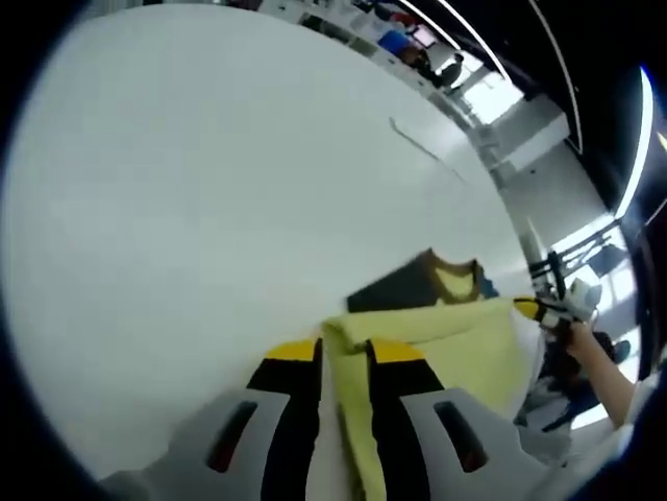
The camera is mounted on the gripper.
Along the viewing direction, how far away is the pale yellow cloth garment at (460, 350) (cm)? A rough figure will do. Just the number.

20

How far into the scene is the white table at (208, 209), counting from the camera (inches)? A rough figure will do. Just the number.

5

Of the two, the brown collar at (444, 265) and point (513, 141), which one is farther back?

point (513, 141)

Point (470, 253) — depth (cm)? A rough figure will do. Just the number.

32

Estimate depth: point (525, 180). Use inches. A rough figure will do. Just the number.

138

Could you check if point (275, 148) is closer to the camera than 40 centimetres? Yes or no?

Yes.

